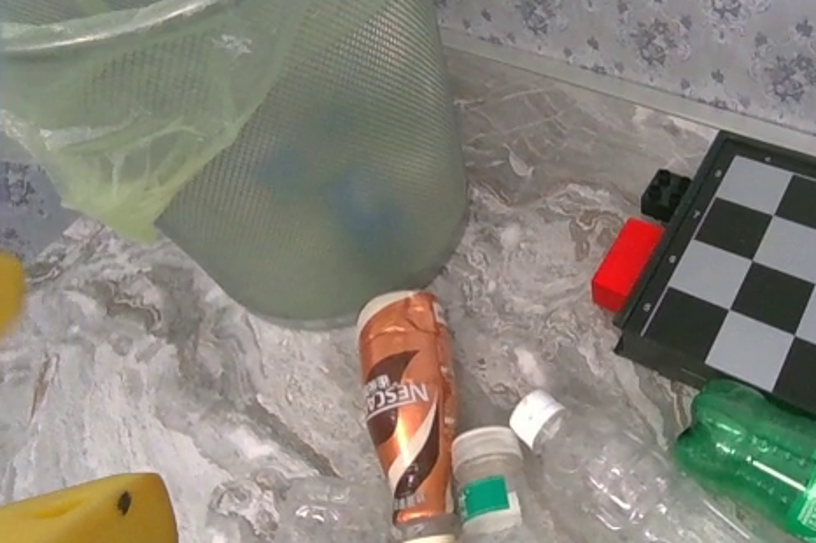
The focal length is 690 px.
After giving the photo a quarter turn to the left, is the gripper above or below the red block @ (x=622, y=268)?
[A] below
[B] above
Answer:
A
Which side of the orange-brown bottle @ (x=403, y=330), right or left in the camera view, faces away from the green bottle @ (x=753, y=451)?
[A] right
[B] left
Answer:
B
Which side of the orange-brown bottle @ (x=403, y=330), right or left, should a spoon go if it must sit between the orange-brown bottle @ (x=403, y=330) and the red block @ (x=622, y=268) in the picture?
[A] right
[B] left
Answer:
A
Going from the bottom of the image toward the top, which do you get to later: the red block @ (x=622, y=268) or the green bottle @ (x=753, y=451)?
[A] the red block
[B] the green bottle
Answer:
A
